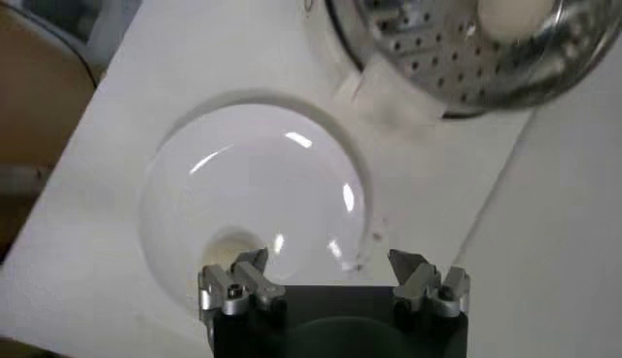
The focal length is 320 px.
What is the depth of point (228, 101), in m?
0.444
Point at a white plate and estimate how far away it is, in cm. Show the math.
Location: (254, 186)
Edges: (140, 227), (354, 171)
Span in pixels = √((354 − 140)² + (227 − 171)²) = 221 px
Physical span ≈ 30.1 cm
Depth = focal length × physical span ÷ span in pixels = 320 × 30.1 ÷ 221 = 43.6 cm
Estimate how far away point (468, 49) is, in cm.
34.7
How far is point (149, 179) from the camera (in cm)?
41.3
